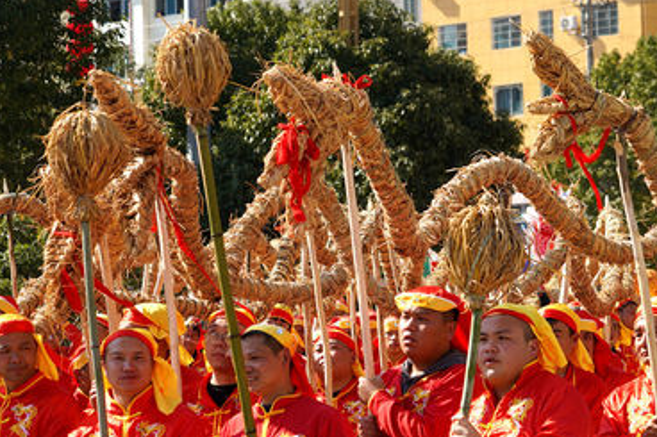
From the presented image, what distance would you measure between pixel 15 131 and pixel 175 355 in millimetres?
9979

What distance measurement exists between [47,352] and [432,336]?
205 cm

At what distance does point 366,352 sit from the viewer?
746 cm

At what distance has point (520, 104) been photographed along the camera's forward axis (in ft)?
180

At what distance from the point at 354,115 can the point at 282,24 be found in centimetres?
1963

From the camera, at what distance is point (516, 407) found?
6506mm

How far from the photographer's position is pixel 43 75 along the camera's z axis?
1750cm

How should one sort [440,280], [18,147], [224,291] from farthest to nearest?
[18,147], [440,280], [224,291]

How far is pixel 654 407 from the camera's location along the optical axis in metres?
7.54

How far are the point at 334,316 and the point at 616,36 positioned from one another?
4344 cm

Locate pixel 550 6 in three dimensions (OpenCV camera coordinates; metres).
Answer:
(7.30, -6.98, 54.33)

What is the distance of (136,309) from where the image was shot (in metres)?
8.12

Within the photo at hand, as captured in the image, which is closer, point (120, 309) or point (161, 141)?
point (161, 141)

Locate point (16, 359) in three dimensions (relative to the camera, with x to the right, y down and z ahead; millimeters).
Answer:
(-1477, 670, 7936)

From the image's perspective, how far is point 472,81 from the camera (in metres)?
26.6

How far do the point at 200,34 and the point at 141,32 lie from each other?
57006mm

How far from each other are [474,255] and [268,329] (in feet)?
4.14

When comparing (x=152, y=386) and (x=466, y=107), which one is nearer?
(x=152, y=386)

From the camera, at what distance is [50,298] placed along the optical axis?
9.80 meters

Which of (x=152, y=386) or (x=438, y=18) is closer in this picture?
(x=152, y=386)

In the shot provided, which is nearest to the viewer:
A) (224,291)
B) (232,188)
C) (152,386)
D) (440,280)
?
(224,291)

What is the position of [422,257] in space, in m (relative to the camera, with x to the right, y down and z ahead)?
(0.48, 0.20, 8.44)

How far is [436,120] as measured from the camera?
2473 centimetres
